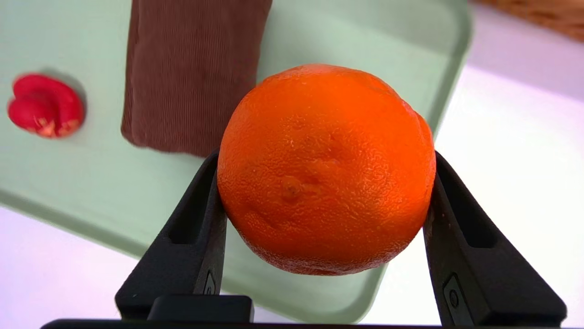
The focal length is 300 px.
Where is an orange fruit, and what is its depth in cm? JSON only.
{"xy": [327, 165], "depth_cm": 7.6}
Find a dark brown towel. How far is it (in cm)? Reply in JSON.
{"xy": [193, 37], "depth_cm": 17.5}
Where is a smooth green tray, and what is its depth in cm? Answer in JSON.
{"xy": [102, 188], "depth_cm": 24.1}
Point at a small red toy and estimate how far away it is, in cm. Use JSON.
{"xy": [45, 105], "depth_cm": 20.8}
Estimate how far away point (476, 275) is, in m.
0.07
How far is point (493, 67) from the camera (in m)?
0.23
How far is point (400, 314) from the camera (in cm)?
23.2
